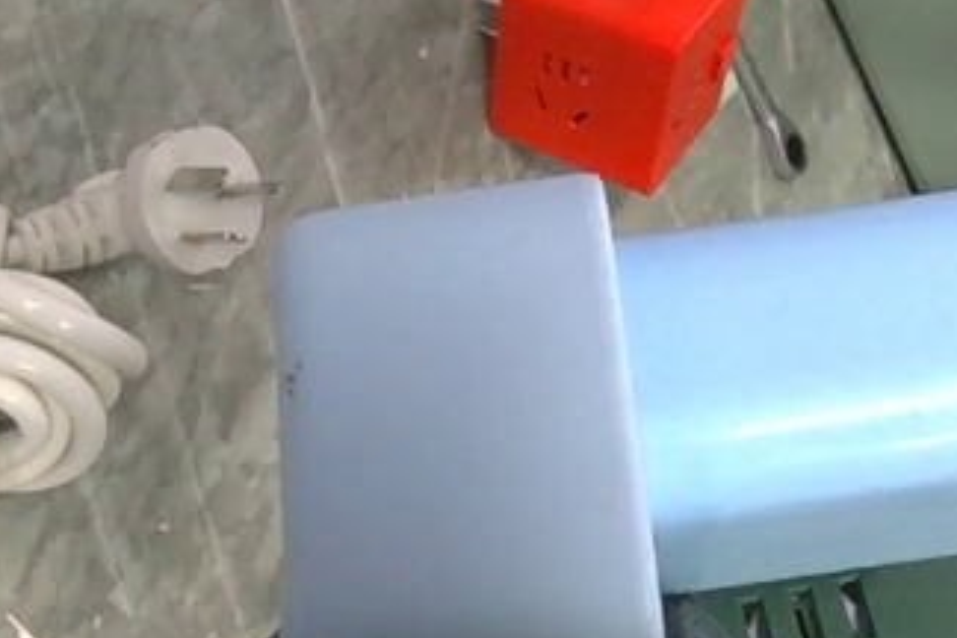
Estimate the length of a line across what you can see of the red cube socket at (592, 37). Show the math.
True size ≈ 7.6 cm
Edges: (501, 4), (723, 86)
Size in pixels = sqrt((723 - 501)^2 + (86 - 4)^2) = 237 px
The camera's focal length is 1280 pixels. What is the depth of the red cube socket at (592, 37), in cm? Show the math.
Distance from the camera = focal length * true size / size in pixels = 1280 * 7.6 / 237 = 41.0 cm
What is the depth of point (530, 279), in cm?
10.0
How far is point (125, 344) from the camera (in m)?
0.271
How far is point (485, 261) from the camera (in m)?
0.100
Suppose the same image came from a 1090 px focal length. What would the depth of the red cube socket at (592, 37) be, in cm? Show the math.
Distance from the camera = focal length * true size / size in pixels = 1090 * 7.6 / 237 = 35.0 cm
